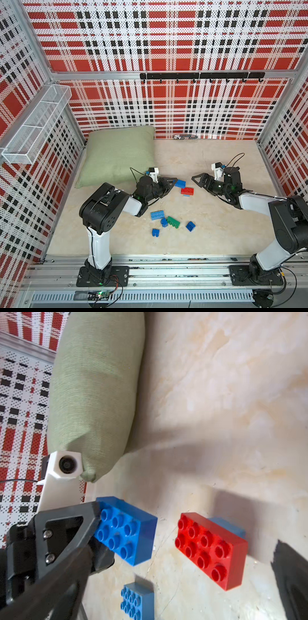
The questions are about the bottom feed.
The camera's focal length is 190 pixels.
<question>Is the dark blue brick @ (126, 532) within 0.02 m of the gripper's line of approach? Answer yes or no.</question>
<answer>no</answer>
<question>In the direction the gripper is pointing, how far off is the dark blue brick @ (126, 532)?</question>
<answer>about 0.041 m</answer>
